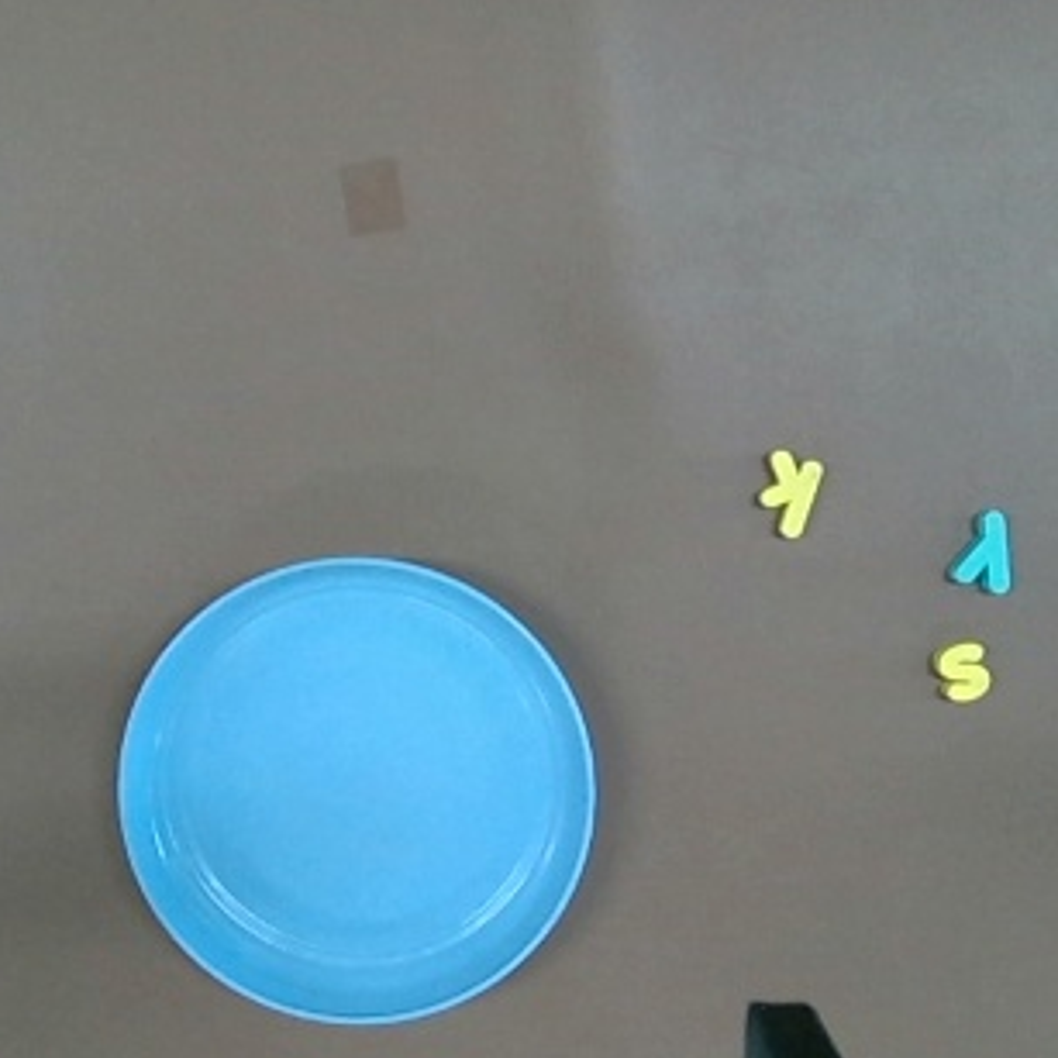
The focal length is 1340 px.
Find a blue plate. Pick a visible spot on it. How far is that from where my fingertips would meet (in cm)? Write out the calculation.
Where the fingertips would meet: at (357, 1033), depth ≈ 16.4 cm
Blue plate: at (356, 790), depth ≈ 57.0 cm
Ahead = object depth − fingertip depth = 57.0 − 16.4 = 40.6 cm
Right of the fingertips ≈ -2.6 cm
Down from the fingertips ≈ 5.0 cm
Distance = √(ahead² + right² + down²) = √(40.6² + (-2.6)² + 5.0²) = 41.0 cm
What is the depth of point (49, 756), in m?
0.577
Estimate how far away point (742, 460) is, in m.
0.561
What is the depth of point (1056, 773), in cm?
57.0
